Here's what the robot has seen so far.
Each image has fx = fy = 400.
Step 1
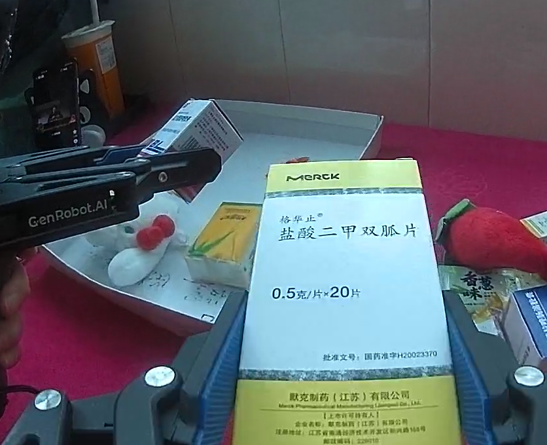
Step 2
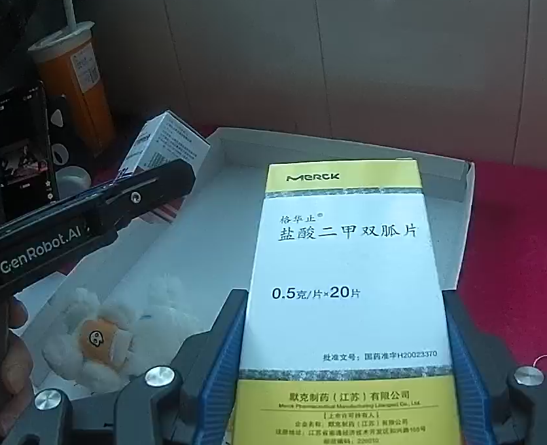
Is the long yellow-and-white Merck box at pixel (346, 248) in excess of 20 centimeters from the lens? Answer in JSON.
{"result": false}

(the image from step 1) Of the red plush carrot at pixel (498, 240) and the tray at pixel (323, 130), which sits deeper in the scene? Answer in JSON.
{"result": "tray"}

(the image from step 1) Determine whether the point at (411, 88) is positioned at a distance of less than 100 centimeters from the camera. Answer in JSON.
{"result": true}

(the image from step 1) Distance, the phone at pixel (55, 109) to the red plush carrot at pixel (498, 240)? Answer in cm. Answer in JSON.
{"result_cm": 52.8}

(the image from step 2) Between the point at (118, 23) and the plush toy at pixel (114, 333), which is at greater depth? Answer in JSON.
{"result": "point at (118, 23)"}

